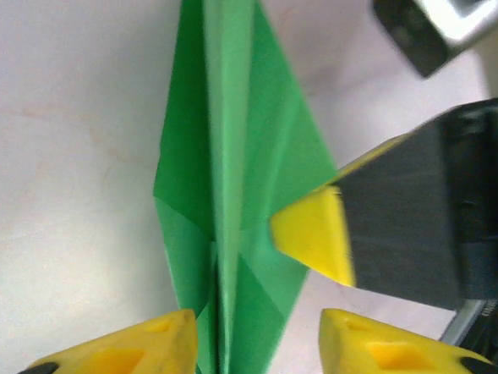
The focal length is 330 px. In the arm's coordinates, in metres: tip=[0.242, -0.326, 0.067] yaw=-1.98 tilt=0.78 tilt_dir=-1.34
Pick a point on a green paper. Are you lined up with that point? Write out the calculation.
Green paper: pixel (213, 226)
Going straight down, the gripper lands at: (187, 293)
Offset right in the image: about 0.011 m
Offset up in the image: about 0.024 m
Image right, in the arm's axes = (cos(yaw), sin(yaw)) = (cos(-1.98), sin(-1.98)) = (-0.398, -0.917)
Image up, in the arm's axes = (-sin(yaw), cos(yaw)) = (0.917, -0.398)
Move = offset right * image right + offset up * image up = 0.011 * (-0.398, -0.917) + 0.024 * (0.917, -0.398) = (0.018, -0.020) m
Target = tip + move = (0.242, -0.326) + (0.018, -0.020) = (0.260, -0.346) m
Length of the move = sqrt(0.018^2 + (-0.020)^2) = 0.027 m
Lined up (within 0.02 m)? 0.027 >= 0.02, so no
